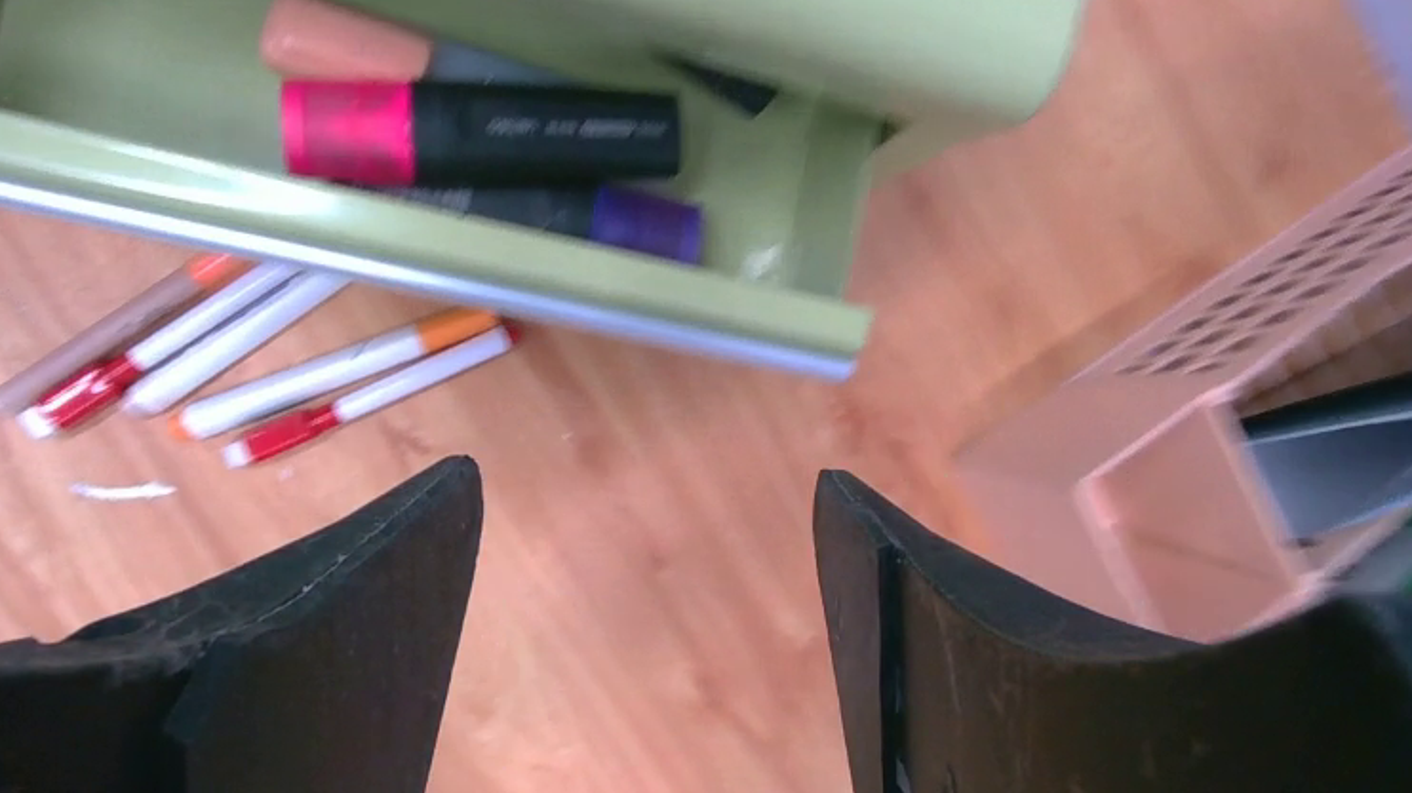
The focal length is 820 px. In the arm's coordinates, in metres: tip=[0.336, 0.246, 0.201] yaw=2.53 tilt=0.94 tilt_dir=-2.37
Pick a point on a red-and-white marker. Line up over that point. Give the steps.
Red-and-white marker: pixel (295, 428)
Spot straight below the gripper: (555, 444)
Error right in the image ≈ -0.095 m
Error up in the image ≈ 0.007 m
Image right, in the arm's axes = (cos(yaw), sin(yaw)) = (cos(2.53), sin(2.53)) = (-0.819, 0.574)
Image up, in the arm's axes = (-sin(yaw), cos(yaw)) = (-0.574, -0.819)
Move = error right · image right + error up · image up = -0.095 · (-0.819, 0.574) + 0.007 · (-0.574, -0.819) = (0.074, -0.060) m
Target = tip + move = (0.336, 0.246) + (0.074, -0.060) = (0.410, 0.186) m
Distance to move = √(0.074² + (-0.060)²) = 0.095 m
Lined up before moving (within 0.02 m)? 0.095 ≥ 0.02, so no
